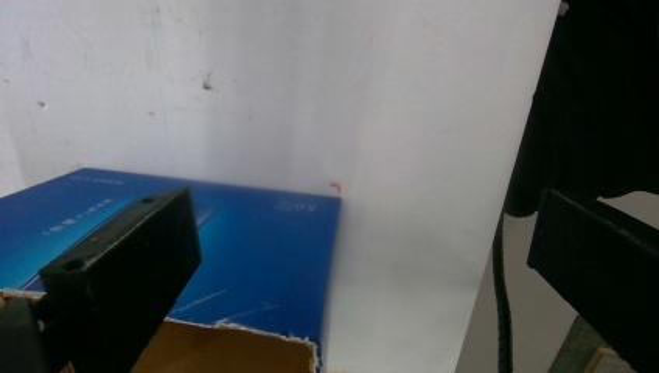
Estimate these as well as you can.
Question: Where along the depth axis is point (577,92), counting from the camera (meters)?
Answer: Roughly 0.336 meters from the viewpoint.

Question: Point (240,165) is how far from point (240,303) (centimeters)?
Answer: My estimate is 15.4 centimeters.

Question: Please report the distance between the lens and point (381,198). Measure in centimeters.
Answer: I'd say 29.5 centimeters.

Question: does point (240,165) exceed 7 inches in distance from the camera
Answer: Yes.

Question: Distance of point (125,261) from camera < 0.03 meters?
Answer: No.

